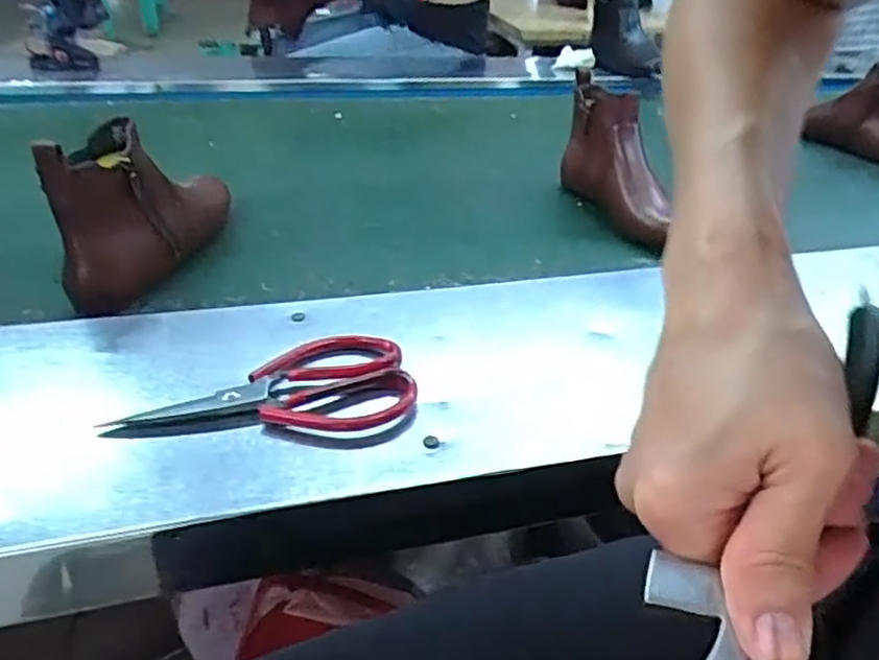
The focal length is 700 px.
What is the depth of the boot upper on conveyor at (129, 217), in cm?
64.5
